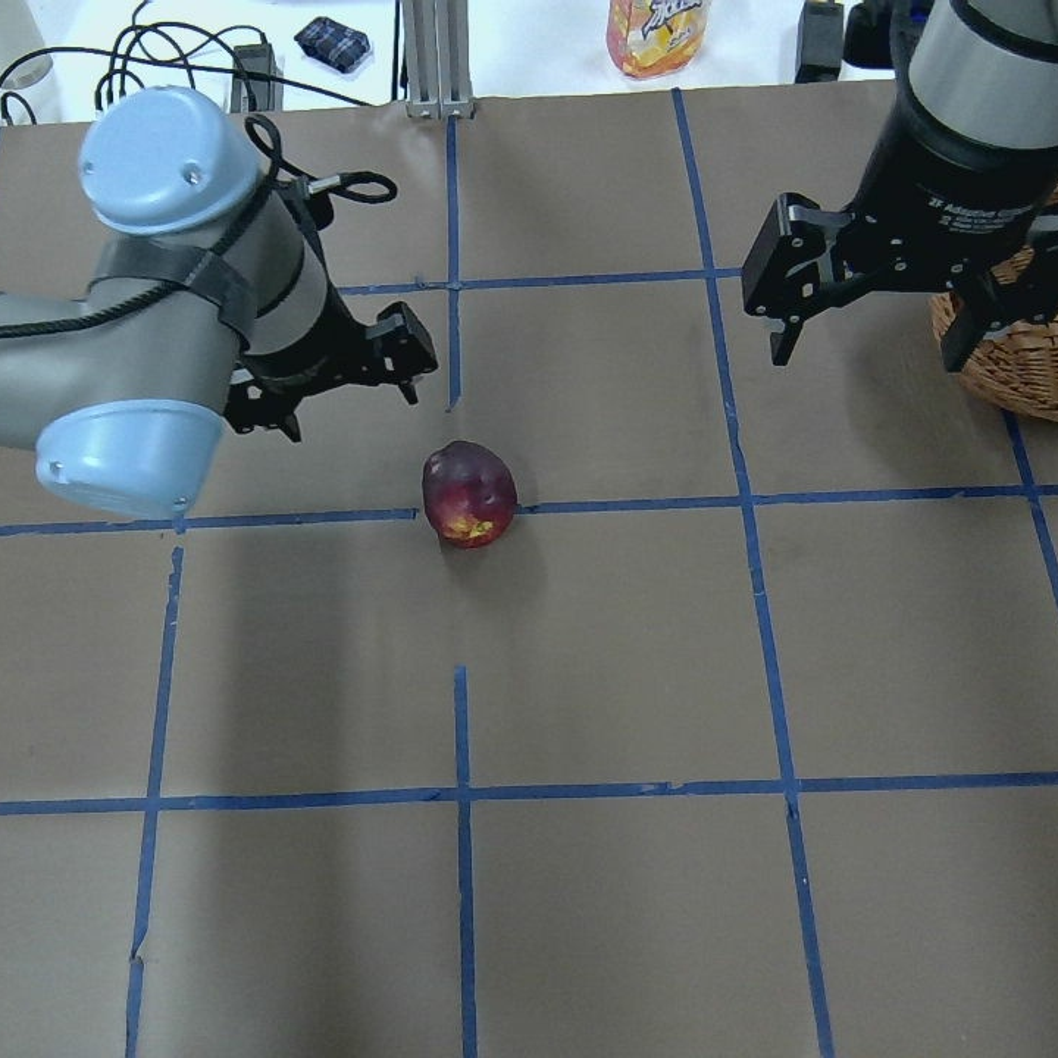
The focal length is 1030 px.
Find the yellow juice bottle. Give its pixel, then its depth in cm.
(645, 38), 113.9 cm
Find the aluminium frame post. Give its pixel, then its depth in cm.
(438, 80), 102.5 cm
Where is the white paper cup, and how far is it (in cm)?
(0, 33), 116.9 cm
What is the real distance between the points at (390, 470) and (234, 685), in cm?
22.8
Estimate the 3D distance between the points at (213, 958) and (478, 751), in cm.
24.4
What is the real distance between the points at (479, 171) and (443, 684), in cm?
53.3
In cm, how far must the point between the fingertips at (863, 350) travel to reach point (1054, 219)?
11.4
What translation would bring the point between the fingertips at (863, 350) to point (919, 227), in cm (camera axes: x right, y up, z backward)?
-2.9, 3.1, 12.6
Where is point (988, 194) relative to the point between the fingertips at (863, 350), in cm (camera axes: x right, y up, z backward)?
-1.3, 3.6, 15.2
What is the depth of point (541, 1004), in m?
0.721
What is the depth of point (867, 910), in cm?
73.9
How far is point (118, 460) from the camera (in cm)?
45.0
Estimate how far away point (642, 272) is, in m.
0.978
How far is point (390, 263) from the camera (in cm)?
99.5
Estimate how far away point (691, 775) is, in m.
0.781
